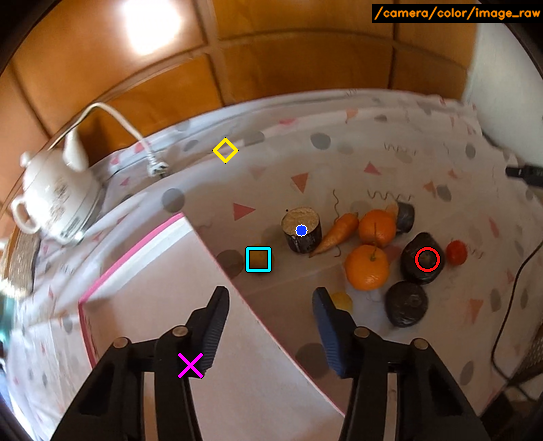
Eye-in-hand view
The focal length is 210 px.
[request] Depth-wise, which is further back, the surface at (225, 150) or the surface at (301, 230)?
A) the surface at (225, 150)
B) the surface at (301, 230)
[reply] A)
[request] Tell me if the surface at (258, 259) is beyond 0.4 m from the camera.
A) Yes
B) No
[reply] B)
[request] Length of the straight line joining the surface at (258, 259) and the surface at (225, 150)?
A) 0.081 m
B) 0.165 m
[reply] B)
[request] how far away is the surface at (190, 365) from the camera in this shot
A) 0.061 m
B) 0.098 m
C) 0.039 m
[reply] A)
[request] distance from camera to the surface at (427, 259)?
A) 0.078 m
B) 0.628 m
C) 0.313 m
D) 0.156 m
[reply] D)
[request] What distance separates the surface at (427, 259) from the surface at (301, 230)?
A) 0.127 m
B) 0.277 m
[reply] A)
